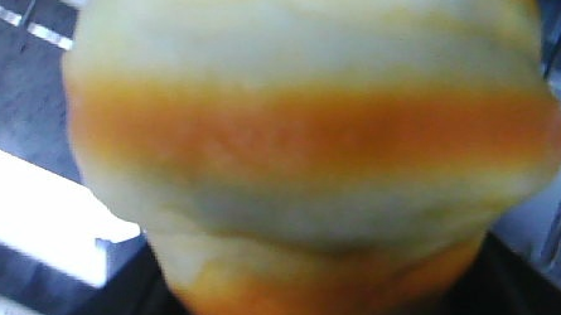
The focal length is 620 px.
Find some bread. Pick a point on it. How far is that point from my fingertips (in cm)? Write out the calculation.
Where the fingertips would meet: at (320, 256), depth ≈ 11.7 cm
Bread: at (310, 97), depth ≈ 7.6 cm
Ahead = object depth - fingertip depth = 7.6 - 11.7 = -4.1 cm
Right of the fingertips ≈ -0.2 cm
Down from the fingertips ≈ -3.1 cm
Total distance = √(ahead² + right² + down²) = √((-4.1)² + (-0.2)² + (-3.1)²) = 5.1 cm
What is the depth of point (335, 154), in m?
0.075
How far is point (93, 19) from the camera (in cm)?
8.7
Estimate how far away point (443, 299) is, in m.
0.085
